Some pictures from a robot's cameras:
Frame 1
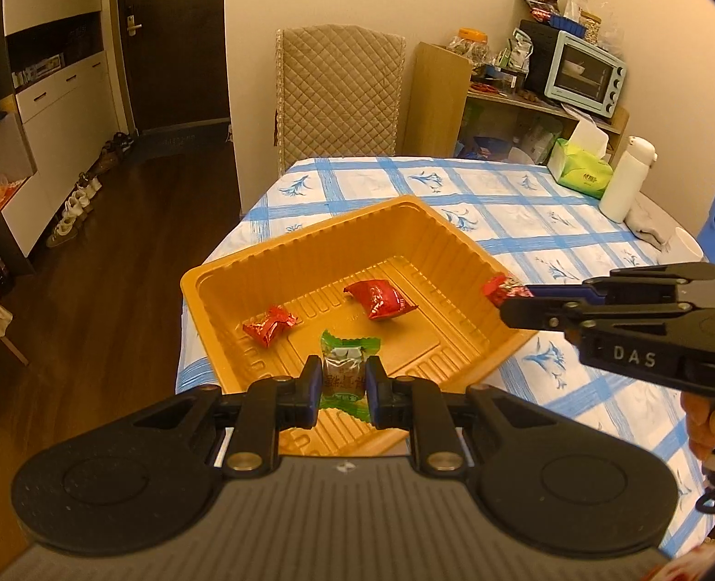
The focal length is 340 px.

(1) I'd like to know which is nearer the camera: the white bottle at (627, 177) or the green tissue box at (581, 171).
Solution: the white bottle
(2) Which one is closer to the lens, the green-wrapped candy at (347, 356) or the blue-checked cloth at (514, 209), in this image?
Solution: the green-wrapped candy
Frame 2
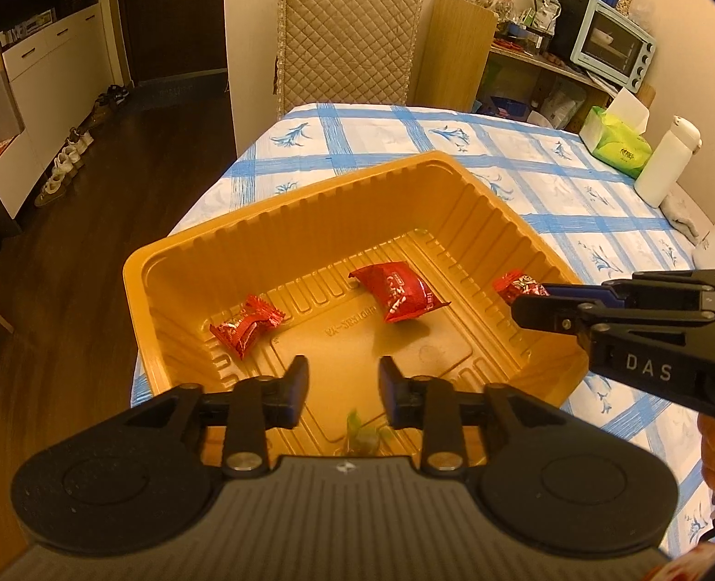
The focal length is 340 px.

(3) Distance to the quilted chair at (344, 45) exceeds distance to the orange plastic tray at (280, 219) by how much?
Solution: roughly 606 mm
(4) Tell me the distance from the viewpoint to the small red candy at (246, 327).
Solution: roughly 216 mm
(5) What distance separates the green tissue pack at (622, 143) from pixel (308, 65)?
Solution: roughly 864 mm
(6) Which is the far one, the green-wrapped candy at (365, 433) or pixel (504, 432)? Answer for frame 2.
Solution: the green-wrapped candy at (365, 433)
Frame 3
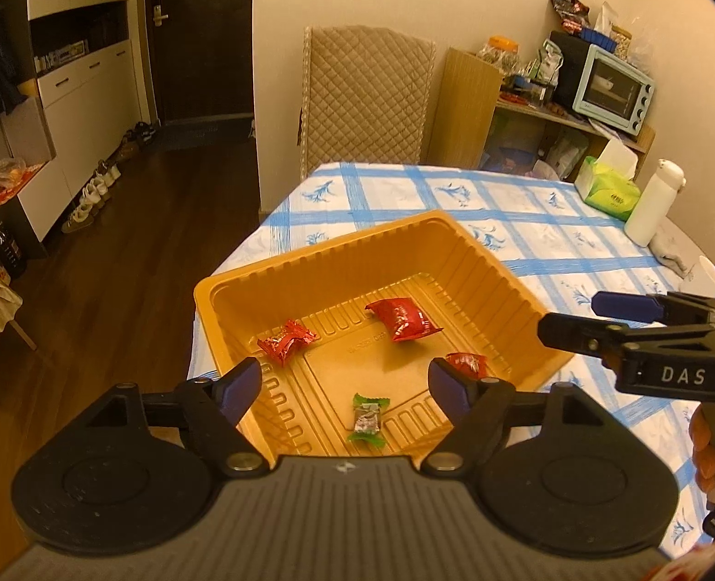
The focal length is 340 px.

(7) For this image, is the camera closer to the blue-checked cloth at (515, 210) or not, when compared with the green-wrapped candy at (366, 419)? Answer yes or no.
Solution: no
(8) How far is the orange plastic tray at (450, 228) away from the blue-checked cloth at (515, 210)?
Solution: roughly 244 mm
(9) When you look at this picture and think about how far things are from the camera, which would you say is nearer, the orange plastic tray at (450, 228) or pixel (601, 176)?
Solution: the orange plastic tray at (450, 228)
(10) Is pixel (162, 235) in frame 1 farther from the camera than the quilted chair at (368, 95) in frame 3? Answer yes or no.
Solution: yes
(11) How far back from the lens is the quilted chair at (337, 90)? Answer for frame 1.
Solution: roughly 995 mm
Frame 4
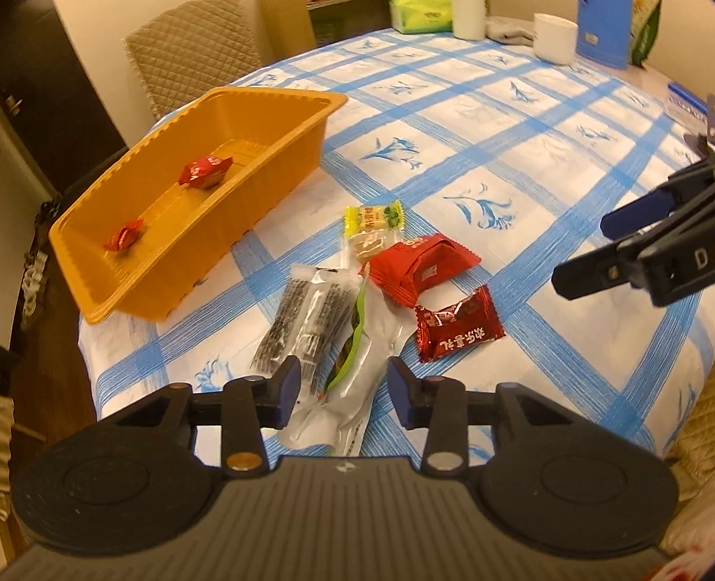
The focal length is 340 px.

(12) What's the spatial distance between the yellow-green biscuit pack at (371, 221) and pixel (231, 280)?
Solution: roughly 116 mm
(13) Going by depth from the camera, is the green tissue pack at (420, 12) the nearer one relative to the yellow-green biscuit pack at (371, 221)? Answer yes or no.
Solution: no
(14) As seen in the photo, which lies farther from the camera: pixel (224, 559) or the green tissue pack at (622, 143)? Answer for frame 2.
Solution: the green tissue pack at (622, 143)
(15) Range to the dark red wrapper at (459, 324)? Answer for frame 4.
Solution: roughly 191 mm
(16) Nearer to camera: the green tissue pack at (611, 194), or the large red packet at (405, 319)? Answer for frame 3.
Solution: the large red packet
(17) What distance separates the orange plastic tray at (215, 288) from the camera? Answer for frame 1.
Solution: roughly 292 mm
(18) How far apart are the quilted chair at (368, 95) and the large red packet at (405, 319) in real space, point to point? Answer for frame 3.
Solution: roughly 952 mm
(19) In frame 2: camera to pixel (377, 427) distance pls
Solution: roughly 208 mm
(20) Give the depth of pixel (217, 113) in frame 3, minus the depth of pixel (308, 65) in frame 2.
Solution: 1624 mm
